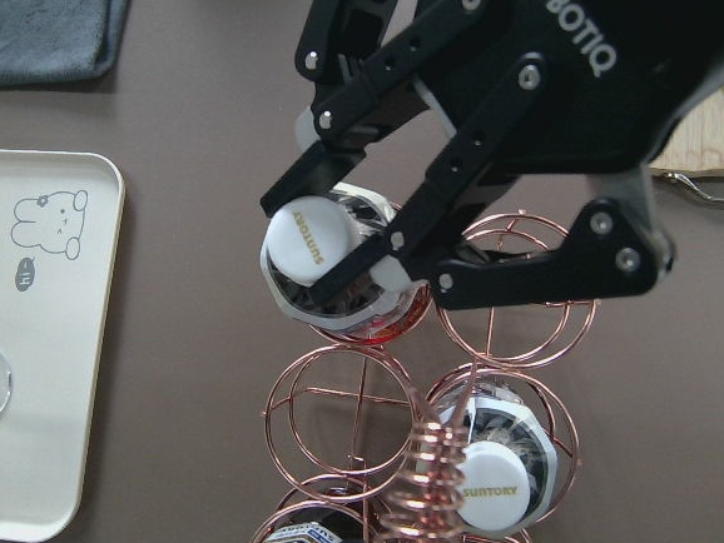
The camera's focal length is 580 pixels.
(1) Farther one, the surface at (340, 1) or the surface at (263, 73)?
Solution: The surface at (263, 73)
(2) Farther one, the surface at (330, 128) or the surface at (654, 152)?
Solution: The surface at (330, 128)
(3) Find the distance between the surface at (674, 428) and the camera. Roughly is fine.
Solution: 0.43 meters
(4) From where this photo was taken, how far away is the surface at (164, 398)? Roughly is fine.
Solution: 0.46 meters
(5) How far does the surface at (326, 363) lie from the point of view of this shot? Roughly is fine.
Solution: 0.45 meters
